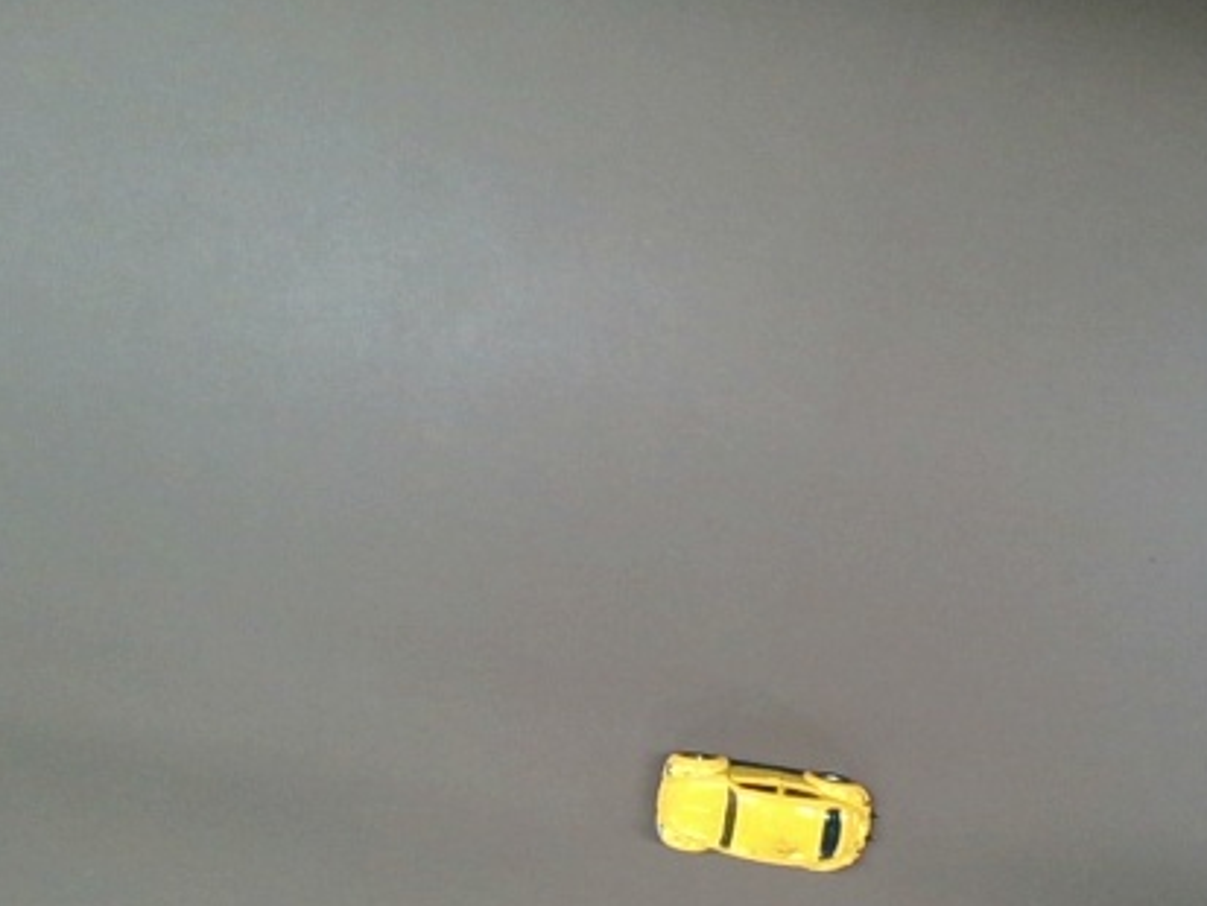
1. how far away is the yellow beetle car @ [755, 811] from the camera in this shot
The yellow beetle car @ [755, 811] appears at a camera distance of 543 millimetres.
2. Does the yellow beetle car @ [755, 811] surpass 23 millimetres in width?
Yes
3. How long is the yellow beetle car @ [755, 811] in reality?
A ruler laid along the yellow beetle car @ [755, 811] would read about 105 millimetres.
